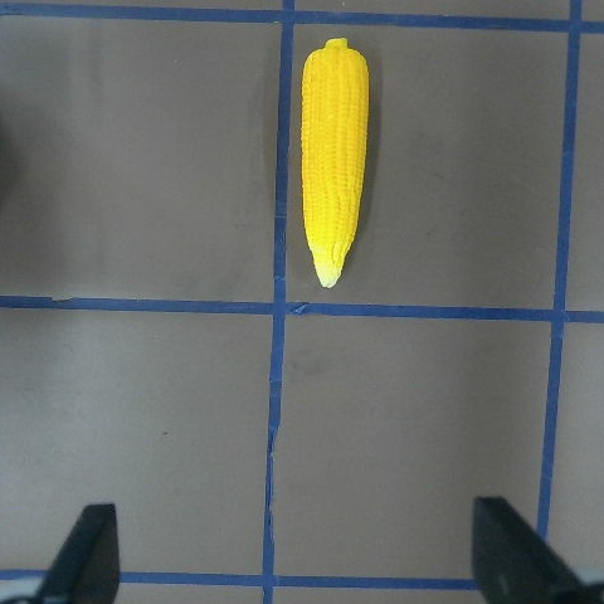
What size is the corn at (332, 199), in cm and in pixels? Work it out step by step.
Actual size ≈ 18.9 cm
Edges: (330, 286), (336, 39)
Size in the image = √((336 - 330)² + (286 - 39)²) = 247 px
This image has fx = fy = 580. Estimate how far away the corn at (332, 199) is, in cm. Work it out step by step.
Distance = focal length · actual size / size in the image = 580 · 18.9 / 247 = 44.4 cm
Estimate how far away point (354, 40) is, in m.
0.476
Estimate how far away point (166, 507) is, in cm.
50.3
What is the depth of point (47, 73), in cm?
47.5
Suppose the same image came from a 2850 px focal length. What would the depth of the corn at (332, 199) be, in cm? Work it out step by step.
Distance = focal length · actual size / size in the image = 2850 · 18.9 / 247 = 218.1 cm
